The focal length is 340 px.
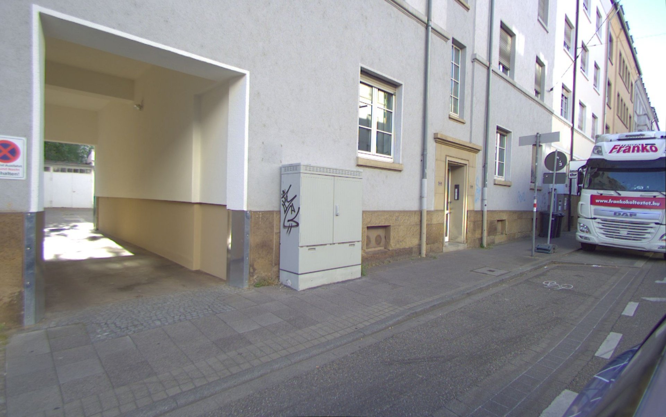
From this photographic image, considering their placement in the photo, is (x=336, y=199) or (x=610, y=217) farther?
(x=610, y=217)

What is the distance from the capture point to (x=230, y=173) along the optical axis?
5.27 m

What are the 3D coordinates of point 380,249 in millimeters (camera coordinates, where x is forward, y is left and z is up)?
(7410, -1104, -936)

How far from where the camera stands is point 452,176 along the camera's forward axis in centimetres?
1030

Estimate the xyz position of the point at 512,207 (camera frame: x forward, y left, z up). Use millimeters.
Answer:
(12470, -6656, -106)

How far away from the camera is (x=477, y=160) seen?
10.4 meters

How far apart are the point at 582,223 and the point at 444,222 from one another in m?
5.47

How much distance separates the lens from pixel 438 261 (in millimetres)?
7592

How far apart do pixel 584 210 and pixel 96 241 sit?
14.4 meters

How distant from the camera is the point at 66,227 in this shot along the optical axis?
1265 cm

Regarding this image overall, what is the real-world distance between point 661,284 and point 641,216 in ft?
13.9

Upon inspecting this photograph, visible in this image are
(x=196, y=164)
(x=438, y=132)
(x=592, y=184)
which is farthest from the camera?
(x=592, y=184)

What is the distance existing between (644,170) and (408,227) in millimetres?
7662

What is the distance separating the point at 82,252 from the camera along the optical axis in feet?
24.9

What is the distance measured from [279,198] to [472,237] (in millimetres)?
7038

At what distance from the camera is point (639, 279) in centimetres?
706

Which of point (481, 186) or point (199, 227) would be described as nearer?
point (199, 227)

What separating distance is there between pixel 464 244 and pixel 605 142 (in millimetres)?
5516

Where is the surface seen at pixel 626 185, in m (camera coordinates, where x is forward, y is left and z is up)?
(10.07, -8.72, 0.54)

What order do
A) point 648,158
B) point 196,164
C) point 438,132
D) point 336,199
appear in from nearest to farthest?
point 336,199
point 196,164
point 438,132
point 648,158

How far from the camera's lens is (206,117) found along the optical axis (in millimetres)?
6057

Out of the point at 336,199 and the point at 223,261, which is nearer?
the point at 336,199

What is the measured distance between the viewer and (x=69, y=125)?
1187 cm
